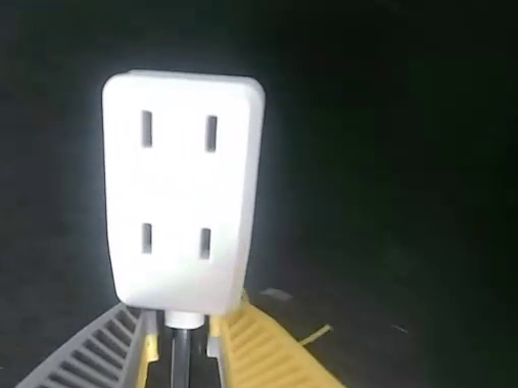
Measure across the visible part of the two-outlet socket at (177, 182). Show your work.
True span ≈ 5.7 cm
Endpoints: (169, 311), (185, 73)
Apparent span = √((185 - 169)² + (311 - 73)²) = 239 px
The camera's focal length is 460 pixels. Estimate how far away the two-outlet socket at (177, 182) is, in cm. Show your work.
Distance from the camera = focal length · true span / apparent span = 460 · 5.7 / 239 = 11.0 cm
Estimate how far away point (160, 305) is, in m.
0.118
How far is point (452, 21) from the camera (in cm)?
11.8
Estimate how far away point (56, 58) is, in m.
0.142
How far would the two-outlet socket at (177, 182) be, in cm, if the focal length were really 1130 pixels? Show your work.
Distance from the camera = focal length · true span / apparent span = 1130 · 5.7 / 239 = 26.9 cm
